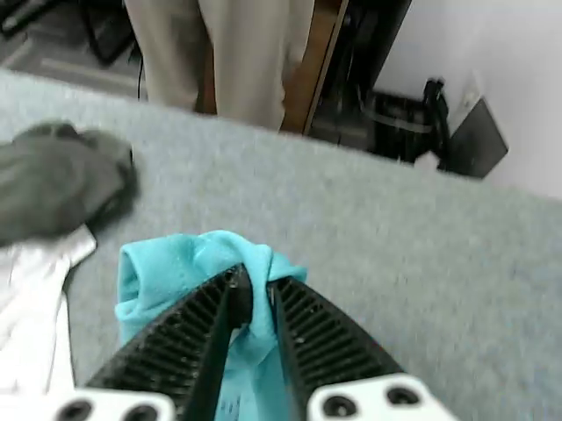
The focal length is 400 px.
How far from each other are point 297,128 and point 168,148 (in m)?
0.575

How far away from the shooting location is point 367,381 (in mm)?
76

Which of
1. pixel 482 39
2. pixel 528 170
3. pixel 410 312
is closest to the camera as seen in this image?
pixel 410 312

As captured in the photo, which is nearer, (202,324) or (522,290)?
(202,324)

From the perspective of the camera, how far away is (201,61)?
2.258 feet

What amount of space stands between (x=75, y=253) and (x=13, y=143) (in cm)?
13.6

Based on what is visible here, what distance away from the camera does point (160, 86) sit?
0.699 metres

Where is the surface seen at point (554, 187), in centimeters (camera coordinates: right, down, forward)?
(59.7, -3.8, 84.3)

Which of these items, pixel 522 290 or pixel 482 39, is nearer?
pixel 522 290

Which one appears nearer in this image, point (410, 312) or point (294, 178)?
point (410, 312)

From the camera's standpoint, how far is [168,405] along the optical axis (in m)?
0.070

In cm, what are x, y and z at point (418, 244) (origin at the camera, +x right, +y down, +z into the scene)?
(16.5, 4.4, 44.9)

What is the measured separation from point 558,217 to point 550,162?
0.438 m

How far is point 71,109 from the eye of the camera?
53.1 cm

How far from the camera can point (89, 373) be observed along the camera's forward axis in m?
0.329

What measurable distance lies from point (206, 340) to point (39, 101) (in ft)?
1.829

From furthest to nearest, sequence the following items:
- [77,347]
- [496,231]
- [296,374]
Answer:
[496,231]
[77,347]
[296,374]

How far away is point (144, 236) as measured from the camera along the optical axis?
0.420 meters

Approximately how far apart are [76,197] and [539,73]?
960 mm

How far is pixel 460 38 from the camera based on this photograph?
1.154 m

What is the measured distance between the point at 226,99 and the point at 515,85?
0.716 m

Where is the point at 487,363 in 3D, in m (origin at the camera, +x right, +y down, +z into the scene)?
(0.202, 0.148, 0.374)

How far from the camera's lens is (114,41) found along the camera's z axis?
5.247 ft
